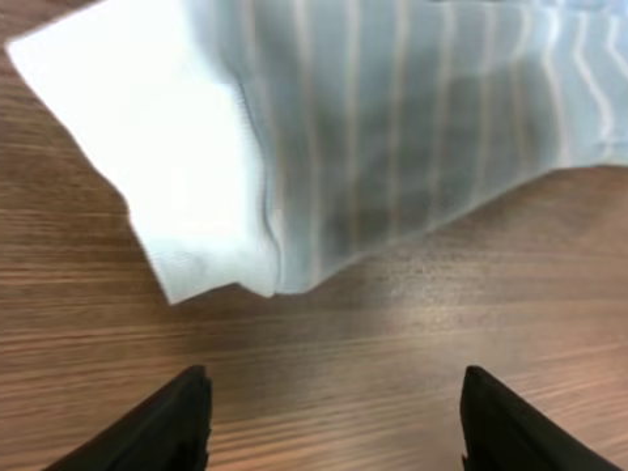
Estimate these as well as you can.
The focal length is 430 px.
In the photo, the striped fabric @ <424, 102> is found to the right of the gripper.
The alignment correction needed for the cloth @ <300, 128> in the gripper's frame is 1cm to the left and 5cm up.
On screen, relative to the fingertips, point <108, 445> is lower.
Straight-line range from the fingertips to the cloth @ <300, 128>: 6cm.
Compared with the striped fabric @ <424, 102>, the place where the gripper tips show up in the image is lower.
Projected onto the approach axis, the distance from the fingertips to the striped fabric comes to 5cm.
